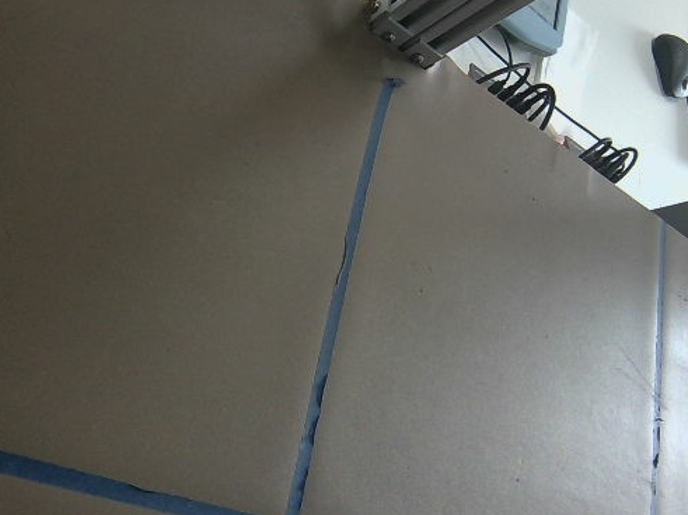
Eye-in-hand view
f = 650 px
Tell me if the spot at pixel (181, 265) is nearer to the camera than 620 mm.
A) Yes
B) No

A

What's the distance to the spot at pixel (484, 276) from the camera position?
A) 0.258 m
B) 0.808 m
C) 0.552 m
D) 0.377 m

C

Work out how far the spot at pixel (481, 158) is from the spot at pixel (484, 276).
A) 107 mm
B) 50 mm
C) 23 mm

A

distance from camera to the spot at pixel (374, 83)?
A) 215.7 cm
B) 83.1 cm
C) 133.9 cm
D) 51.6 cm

D

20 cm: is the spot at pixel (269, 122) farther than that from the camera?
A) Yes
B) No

A

